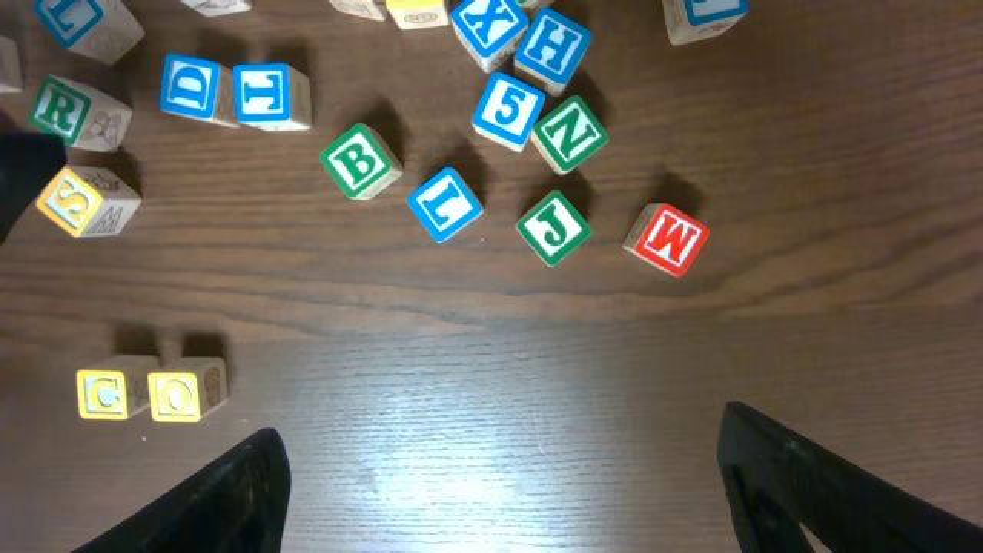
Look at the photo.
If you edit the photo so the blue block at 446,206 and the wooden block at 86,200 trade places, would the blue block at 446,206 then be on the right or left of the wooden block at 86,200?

left

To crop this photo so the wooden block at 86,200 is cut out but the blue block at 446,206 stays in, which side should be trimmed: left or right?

left

